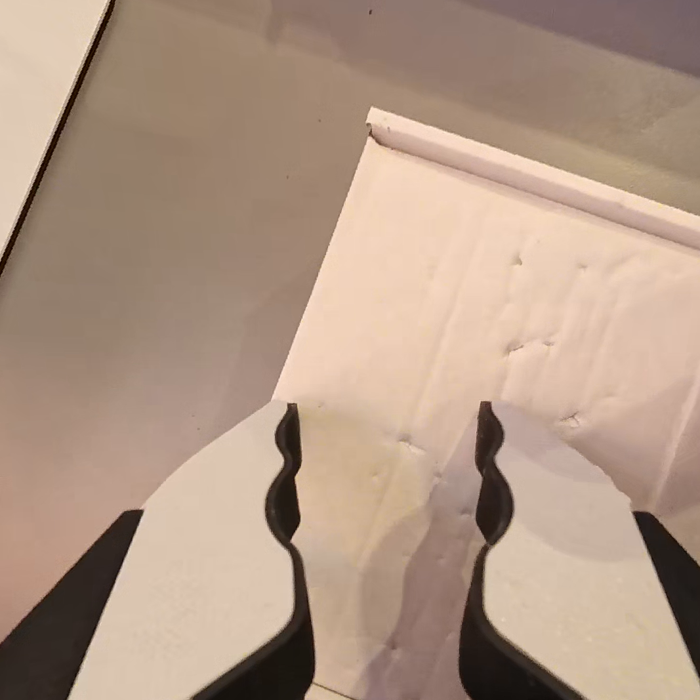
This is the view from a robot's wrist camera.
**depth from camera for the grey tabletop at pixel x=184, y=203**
roughly 222 mm

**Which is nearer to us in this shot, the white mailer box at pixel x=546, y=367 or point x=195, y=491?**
point x=195, y=491

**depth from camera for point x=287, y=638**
roughly 65 mm

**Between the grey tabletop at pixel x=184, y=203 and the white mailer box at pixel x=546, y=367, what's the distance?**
roughly 153 mm

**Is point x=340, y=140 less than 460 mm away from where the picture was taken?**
yes

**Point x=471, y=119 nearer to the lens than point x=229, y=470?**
no

